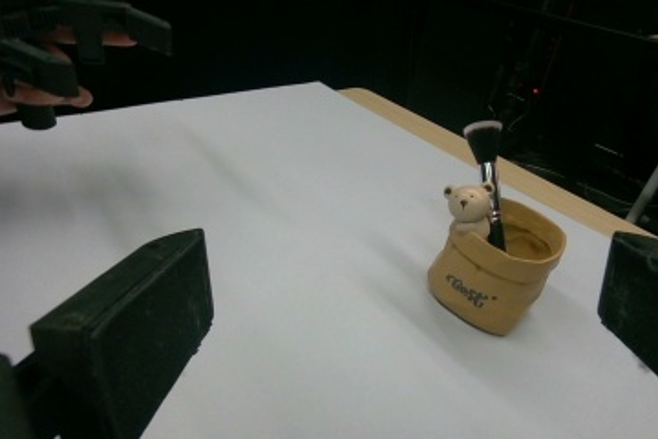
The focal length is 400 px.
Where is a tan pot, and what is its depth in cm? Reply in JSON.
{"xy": [487, 280], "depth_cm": 27.0}
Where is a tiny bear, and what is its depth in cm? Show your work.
Pixel: (470, 205)
Edges: (469, 185), (469, 231)
Size in the image = 231 - 185 = 46 px
Actual size ≈ 3.1 cm
Distance from the camera = focal length · actual size / size in the image = 400 · 3.1 / 46 = 27.0 cm
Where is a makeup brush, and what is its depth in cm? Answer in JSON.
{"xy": [481, 132], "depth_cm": 29.4}
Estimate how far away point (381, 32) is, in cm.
139.0
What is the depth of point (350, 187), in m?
0.441
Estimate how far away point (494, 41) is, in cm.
157.9
